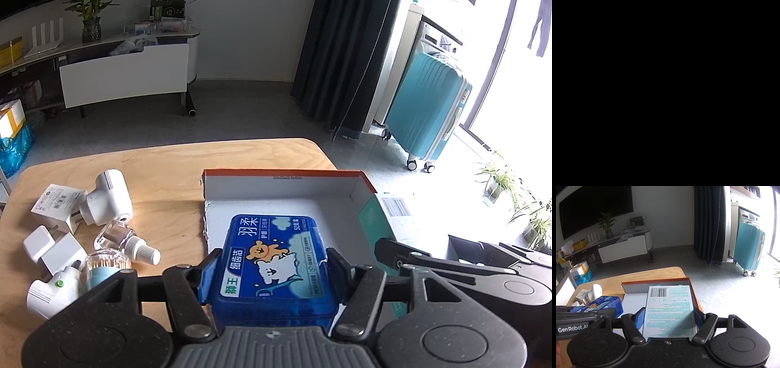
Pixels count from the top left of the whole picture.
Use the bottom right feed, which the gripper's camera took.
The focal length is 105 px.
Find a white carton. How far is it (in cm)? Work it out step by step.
Position in the image: (669, 309)
Endpoints: (645, 311), (693, 311)
Apparent span = 693 - 645 = 48 px
Actual span ~ 5.8 cm
Distance from the camera = focal length * actual span / apparent span = 105 * 5.8 / 48 = 12.7 cm
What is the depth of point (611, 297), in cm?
16.5
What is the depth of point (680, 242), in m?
1.52
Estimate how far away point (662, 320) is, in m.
0.12
